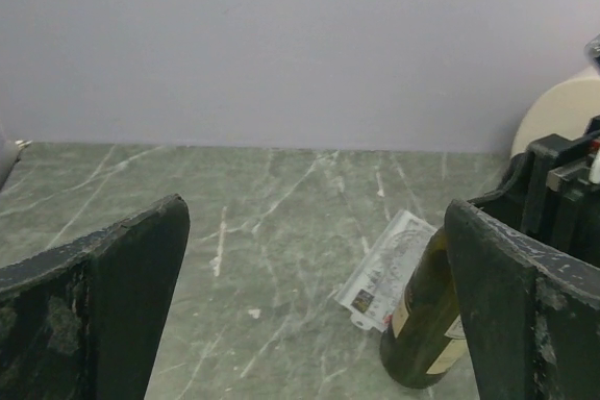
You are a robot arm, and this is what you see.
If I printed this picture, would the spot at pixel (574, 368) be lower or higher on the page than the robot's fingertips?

lower

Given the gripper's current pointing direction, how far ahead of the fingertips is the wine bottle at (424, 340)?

about 1.4 in

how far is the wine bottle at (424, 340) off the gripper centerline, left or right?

right by 3.2 in

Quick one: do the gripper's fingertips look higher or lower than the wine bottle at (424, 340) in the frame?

higher

